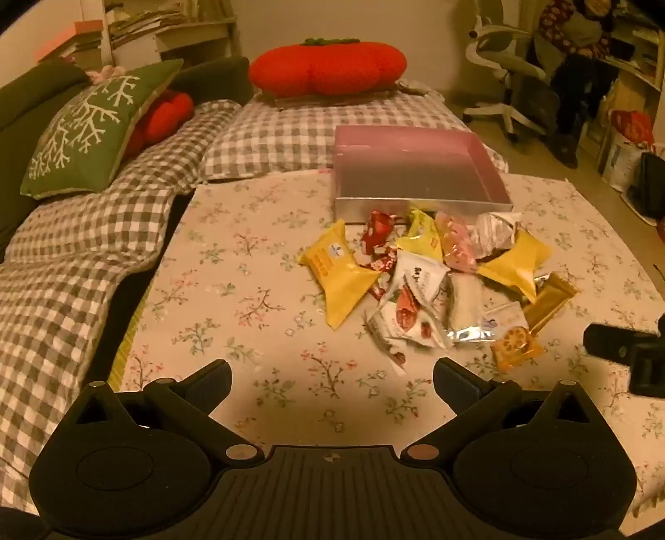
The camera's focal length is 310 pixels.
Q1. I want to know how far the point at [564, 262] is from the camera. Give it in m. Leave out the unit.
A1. 0.344

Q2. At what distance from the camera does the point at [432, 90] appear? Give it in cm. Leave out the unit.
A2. 83.2

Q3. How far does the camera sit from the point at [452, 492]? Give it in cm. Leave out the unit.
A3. 4.6

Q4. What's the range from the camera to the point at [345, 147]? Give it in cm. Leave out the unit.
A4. 50.6

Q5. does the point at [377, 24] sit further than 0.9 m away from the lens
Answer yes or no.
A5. yes

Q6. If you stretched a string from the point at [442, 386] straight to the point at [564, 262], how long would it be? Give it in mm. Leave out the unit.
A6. 361

